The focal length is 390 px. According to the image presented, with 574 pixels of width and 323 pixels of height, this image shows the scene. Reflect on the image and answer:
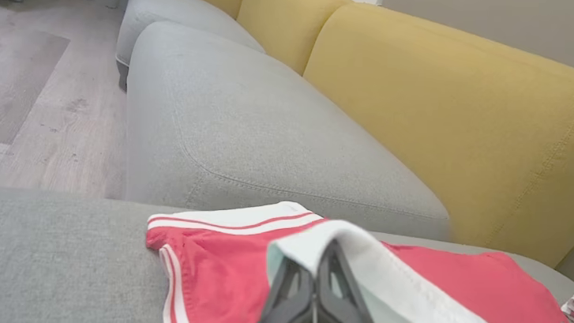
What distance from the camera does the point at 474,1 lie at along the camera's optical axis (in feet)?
4.292

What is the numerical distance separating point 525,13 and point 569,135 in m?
0.637

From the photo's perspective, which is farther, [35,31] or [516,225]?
[35,31]

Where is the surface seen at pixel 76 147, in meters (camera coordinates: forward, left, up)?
(1.096, 0.570, 0.036)

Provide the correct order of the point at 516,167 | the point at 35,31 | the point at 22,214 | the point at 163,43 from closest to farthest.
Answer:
the point at 22,214 → the point at 516,167 → the point at 163,43 → the point at 35,31

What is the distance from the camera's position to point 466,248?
548 mm

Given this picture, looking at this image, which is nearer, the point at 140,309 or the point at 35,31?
the point at 140,309

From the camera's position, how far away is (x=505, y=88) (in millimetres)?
770

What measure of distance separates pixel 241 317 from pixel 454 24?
1.420 metres

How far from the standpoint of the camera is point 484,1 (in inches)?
50.28

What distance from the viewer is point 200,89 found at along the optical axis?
0.759m

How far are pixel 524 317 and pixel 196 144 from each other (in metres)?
0.457

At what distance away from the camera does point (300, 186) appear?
56.6 cm

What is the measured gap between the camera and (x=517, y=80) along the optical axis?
763mm

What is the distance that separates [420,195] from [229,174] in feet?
1.249

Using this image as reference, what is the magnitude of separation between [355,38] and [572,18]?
23.85 inches

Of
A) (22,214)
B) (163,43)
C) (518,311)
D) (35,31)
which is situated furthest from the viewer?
(35,31)

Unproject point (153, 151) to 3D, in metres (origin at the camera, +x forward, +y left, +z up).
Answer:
(0.625, 0.208, 0.014)

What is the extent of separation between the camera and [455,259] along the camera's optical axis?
0.420 metres

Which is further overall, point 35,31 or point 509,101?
point 35,31

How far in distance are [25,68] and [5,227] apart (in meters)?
1.475

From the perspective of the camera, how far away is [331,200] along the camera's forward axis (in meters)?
0.582

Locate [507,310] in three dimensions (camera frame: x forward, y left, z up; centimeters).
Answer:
(34.8, -21.6, -14.5)
